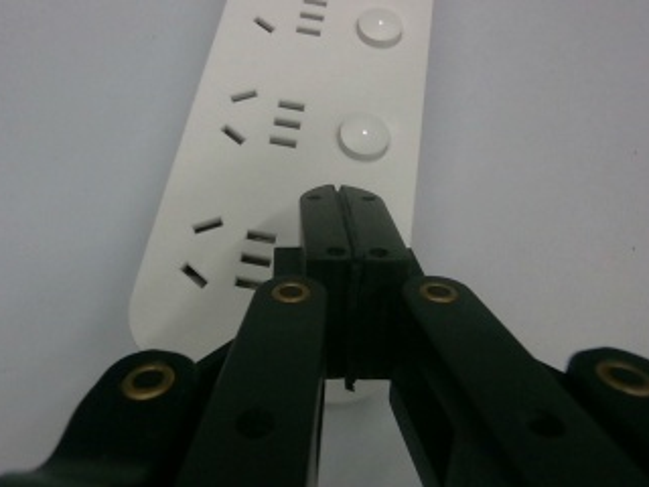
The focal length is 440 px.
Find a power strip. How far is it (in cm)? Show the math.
Position in the image: (305, 122)
Edges: (174, 166), (414, 189)
Apparent size = sqrt((414 - 174)^2 + (189 - 166)^2) = 241 px
True size ≈ 6.9 cm
Depth = focal length * true size / apparent size = 440 * 6.9 / 241 = 12.6 cm
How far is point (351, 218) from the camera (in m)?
0.093
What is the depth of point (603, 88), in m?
0.181
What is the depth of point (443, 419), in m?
0.062
